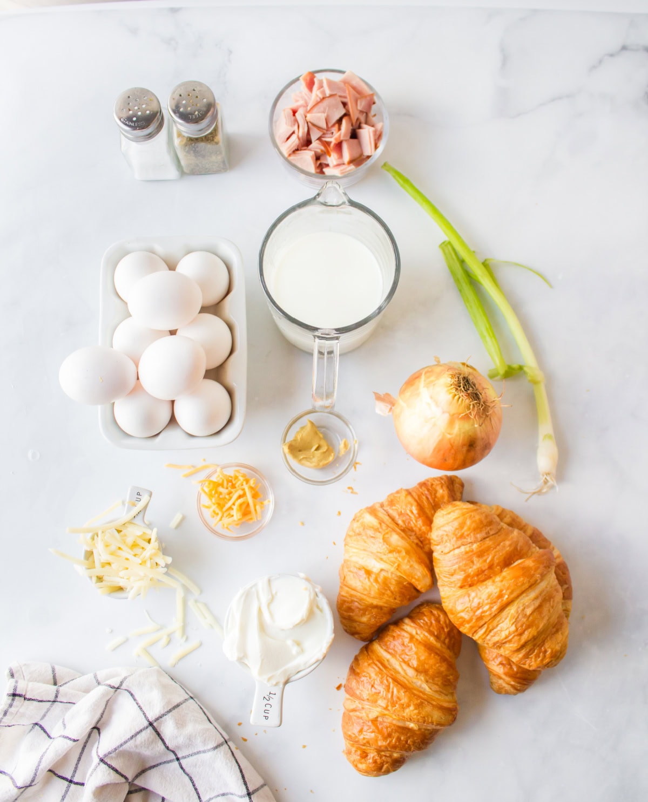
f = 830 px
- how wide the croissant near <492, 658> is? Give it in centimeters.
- 7.1 centimeters
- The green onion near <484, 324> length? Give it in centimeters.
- 30.1 centimeters
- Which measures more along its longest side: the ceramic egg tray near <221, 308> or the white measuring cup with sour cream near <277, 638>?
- The ceramic egg tray
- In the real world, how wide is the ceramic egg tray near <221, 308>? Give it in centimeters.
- 11.2 centimeters
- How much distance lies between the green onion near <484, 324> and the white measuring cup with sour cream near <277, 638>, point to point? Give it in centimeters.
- 30.0 centimeters
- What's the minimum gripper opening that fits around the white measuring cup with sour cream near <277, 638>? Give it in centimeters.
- 7.9 centimeters
